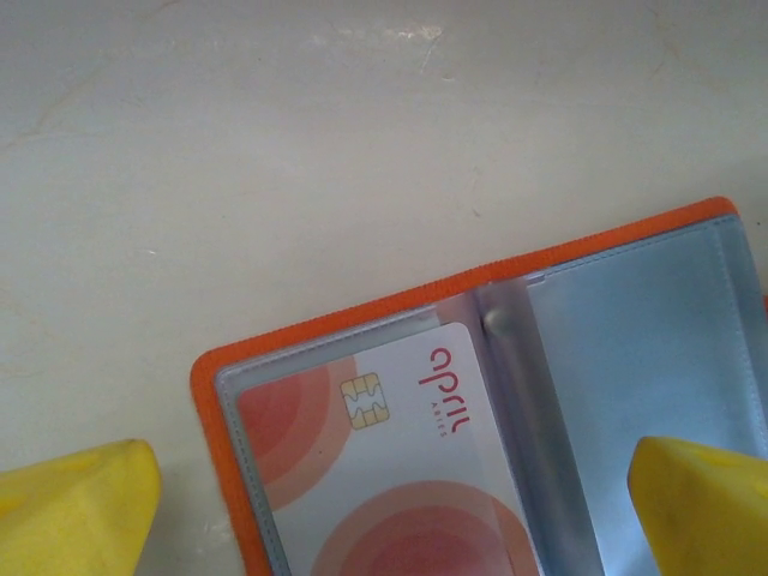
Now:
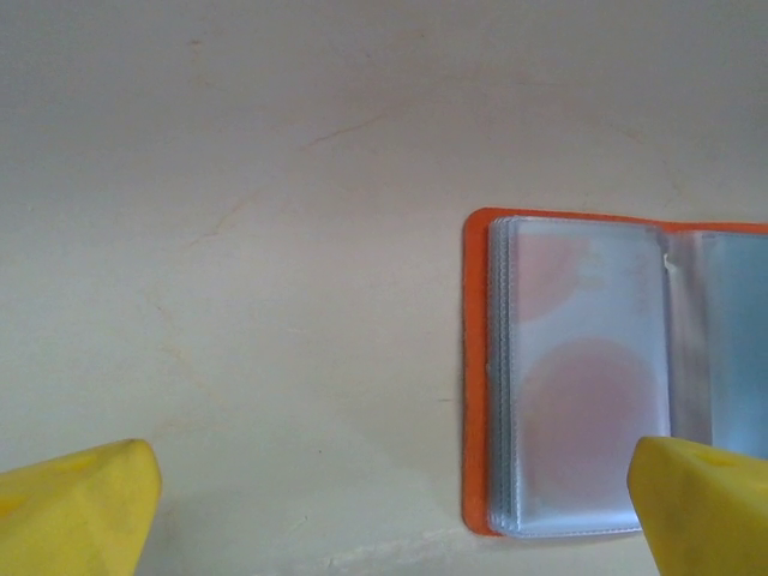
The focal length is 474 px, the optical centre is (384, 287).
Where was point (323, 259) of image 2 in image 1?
[181, 162]
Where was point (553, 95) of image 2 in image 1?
out of view
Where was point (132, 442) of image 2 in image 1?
on the gripper
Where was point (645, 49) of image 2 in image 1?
out of view
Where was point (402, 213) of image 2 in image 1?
[285, 97]
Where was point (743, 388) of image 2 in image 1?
[748, 311]
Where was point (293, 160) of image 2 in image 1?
[135, 33]
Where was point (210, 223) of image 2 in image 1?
[31, 121]
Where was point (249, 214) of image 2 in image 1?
[81, 107]
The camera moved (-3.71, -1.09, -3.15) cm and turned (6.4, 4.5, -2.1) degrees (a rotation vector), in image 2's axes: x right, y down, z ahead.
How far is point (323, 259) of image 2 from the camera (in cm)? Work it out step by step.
Same point in image 1: (181, 162)
Lens distortion: small
Without the rotation = (181, 162) rotated by (-6.4, -4.5, 2.1) degrees = (145, 206)
Parallax in x = 145 - 323 = -178 px
Pixels from centre = 145 - 384 = -239 px
Depth = (focal length * move right - pixels from centre * move ahead) / parallax = (474 * (-3.71) - (-239) * (-3.15)) / (-178) = (-1758.54 - 752.85) / (-178) = -2511.39 / (-178) = 14.1 cm
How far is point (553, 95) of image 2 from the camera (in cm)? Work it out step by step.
Same point in image 1: out of view, so can't triangulate
Depth by eye ~ 16.4 cm
